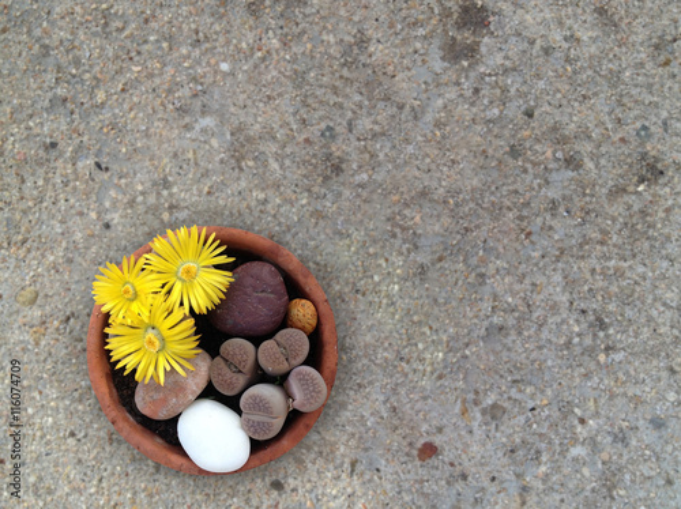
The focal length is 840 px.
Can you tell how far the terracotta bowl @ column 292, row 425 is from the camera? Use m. 0.370 meters.
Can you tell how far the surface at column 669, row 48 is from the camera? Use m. 0.422 meters.
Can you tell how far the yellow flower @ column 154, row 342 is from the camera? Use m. 0.320 meters.
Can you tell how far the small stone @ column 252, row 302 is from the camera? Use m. 0.346 meters.
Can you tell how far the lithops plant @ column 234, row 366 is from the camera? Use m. 0.345 meters.
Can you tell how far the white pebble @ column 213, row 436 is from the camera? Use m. 0.345 meters.
